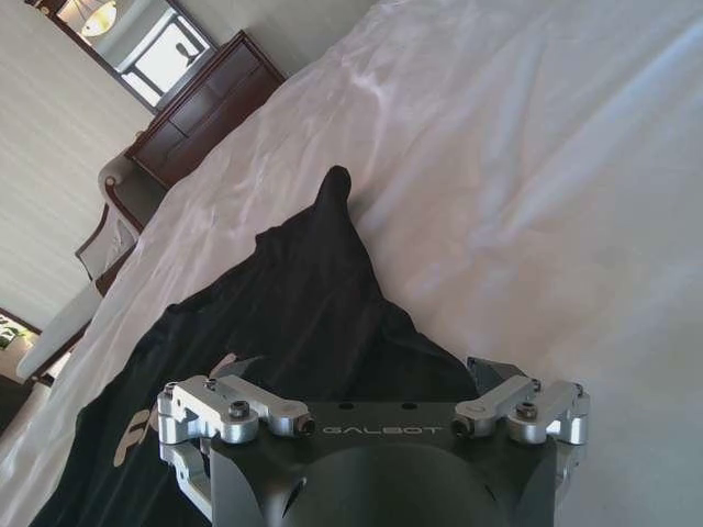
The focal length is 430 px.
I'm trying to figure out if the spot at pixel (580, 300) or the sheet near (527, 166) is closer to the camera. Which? the spot at pixel (580, 300)
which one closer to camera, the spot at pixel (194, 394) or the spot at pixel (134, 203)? the spot at pixel (194, 394)
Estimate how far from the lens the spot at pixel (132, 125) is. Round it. about 313 cm
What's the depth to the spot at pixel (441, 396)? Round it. about 22 cm
